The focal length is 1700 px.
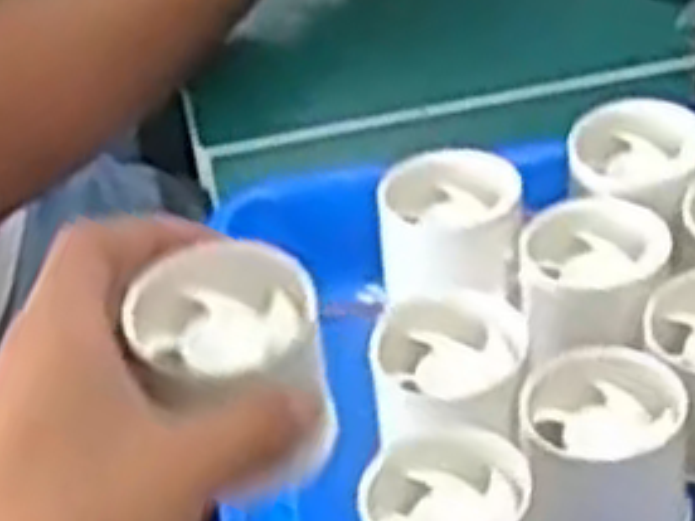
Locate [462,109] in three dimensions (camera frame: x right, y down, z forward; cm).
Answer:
(5.0, -6.6, 74.7)

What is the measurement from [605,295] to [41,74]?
0.28 metres

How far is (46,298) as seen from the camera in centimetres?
43.0

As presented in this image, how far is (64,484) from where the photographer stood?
0.38 meters

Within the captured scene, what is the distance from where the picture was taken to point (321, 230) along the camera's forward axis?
25.95 inches

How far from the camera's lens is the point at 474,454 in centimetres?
51.3

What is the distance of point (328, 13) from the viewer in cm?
83.9

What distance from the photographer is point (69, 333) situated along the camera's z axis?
1.364 feet

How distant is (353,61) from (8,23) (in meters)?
0.18

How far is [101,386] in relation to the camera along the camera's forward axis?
1.312ft

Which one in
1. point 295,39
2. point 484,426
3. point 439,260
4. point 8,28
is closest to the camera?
point 484,426

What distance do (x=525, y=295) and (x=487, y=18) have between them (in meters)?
0.29

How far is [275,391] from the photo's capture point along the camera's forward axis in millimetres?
443

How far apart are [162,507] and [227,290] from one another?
0.311ft

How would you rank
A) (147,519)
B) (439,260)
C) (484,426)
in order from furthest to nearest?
(439,260)
(484,426)
(147,519)

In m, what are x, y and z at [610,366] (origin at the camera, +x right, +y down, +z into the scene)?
(0.085, 0.034, 0.542)

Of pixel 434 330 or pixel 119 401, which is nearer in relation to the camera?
pixel 119 401

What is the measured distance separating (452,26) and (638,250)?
11.10 inches

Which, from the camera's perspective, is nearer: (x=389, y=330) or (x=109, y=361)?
(x=109, y=361)

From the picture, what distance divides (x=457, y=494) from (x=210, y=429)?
125 mm

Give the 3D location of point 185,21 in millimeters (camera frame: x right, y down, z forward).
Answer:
(-72, -107, 771)

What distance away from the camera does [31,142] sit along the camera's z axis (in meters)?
0.74

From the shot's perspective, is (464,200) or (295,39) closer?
(464,200)
